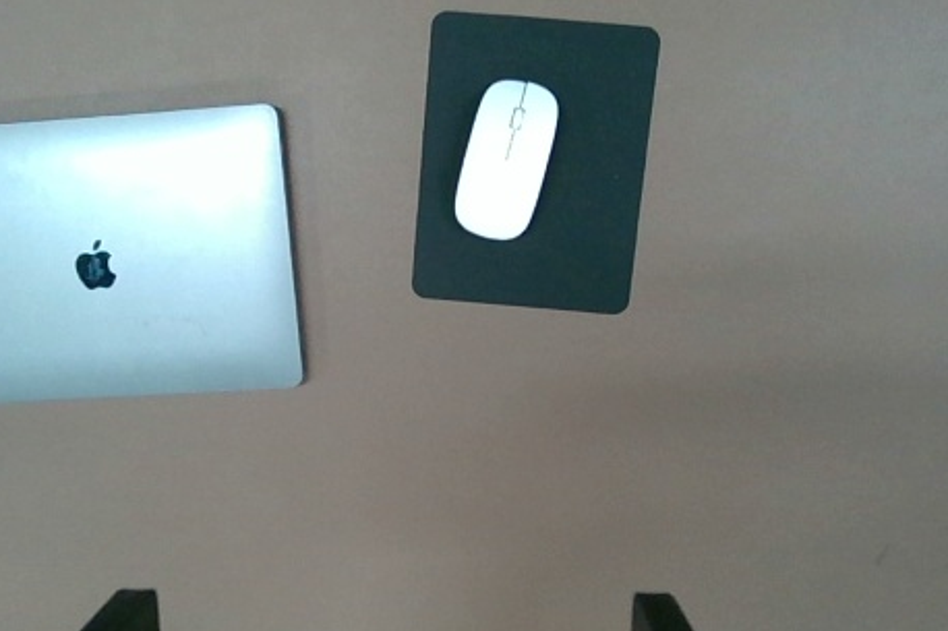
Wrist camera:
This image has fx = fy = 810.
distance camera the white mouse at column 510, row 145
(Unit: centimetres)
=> 56.7 centimetres
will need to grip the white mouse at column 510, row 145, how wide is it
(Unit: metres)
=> 0.059 metres
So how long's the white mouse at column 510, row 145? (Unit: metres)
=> 0.114 metres
